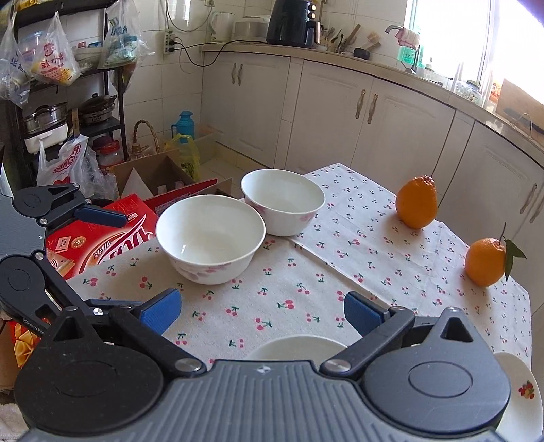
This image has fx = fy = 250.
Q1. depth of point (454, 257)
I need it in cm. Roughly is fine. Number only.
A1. 36

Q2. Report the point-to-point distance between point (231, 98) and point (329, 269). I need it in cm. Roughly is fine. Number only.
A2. 152

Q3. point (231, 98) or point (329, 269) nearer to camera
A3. point (329, 269)

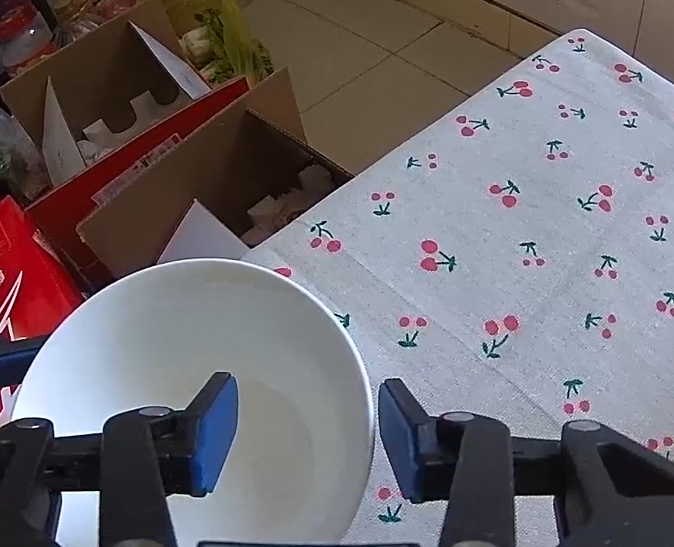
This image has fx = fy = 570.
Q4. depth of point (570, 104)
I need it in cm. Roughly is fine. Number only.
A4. 26

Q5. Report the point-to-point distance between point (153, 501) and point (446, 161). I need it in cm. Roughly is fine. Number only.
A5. 21

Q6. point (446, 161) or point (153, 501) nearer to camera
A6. point (153, 501)

